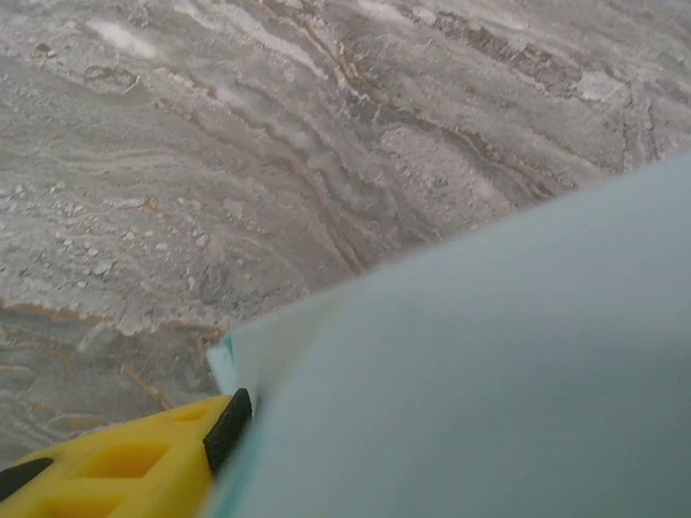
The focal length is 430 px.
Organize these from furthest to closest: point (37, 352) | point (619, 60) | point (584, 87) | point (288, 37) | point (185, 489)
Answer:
point (619, 60) > point (584, 87) > point (288, 37) > point (37, 352) > point (185, 489)

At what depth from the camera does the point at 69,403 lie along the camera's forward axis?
0.467 feet

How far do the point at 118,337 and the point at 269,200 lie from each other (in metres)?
0.084

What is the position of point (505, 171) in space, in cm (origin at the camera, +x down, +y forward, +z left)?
(-5.2, 25.0, -9.2)

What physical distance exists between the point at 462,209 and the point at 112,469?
19.9 cm

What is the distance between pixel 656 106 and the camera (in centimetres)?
33.0

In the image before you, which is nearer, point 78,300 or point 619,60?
point 78,300

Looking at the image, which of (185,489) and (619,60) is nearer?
(185,489)

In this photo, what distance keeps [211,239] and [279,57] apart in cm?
11.5

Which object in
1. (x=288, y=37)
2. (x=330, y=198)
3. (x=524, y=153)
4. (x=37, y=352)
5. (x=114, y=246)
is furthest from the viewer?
(x=524, y=153)

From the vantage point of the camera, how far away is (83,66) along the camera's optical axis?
0.191m

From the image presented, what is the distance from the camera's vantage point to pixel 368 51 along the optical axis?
253 millimetres

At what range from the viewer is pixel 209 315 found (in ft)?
0.549

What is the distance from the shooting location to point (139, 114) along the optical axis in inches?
7.52

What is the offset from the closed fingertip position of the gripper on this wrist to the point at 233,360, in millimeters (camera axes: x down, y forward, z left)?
(4, 70, 46)

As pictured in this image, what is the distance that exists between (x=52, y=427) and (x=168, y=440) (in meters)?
0.100

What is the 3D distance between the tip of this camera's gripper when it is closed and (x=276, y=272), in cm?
10.0

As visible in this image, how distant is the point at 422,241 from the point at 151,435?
162 mm

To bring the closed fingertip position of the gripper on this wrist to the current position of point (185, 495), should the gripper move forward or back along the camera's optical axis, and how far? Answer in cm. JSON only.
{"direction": "back", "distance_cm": 3.0}

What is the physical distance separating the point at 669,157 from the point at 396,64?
0.218 meters

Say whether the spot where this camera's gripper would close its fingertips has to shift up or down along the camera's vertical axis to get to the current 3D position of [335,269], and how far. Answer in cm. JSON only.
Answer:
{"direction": "up", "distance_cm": 3.1}

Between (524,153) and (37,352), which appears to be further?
(524,153)

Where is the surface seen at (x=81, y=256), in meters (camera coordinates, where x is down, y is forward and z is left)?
(-0.001, 0.161, 0.103)

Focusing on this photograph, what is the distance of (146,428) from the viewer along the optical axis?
0.073 meters

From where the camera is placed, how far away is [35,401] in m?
0.139

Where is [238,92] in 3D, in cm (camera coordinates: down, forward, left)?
(-8.4, 21.2, 5.7)

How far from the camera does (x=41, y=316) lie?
0.490ft
